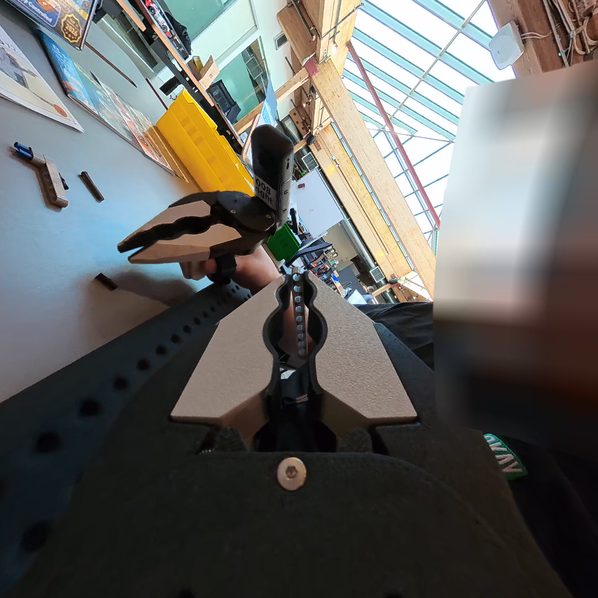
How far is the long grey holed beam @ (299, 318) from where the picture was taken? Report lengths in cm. 14.2 centimetres.
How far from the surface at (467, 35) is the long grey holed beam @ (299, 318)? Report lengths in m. 6.988 metres.
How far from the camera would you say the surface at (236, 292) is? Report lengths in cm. 38.2 centimetres.
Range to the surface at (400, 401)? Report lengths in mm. 68 millimetres.
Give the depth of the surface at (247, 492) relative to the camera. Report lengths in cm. 4.8 centimetres.
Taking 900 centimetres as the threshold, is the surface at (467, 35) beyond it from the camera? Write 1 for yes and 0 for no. 0
